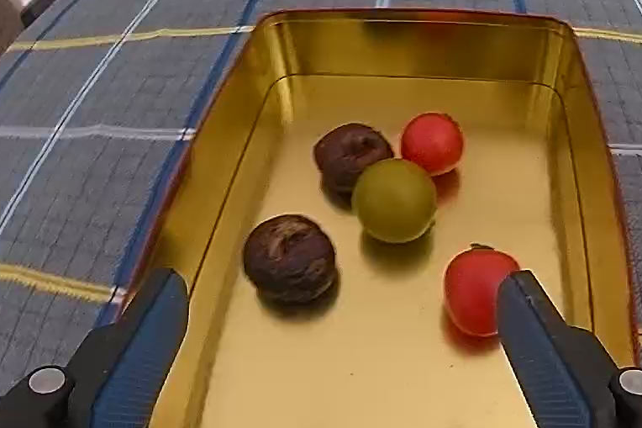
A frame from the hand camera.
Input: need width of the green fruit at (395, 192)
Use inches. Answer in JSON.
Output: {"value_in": 1.4}
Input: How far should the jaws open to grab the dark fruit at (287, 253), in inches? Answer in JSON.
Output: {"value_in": 1.5}
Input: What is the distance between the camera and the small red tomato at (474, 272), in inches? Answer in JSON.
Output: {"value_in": 7.3}
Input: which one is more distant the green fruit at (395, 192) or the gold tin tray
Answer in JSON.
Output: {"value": "green fruit"}
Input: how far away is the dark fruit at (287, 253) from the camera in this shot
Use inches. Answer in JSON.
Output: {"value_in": 8.0}
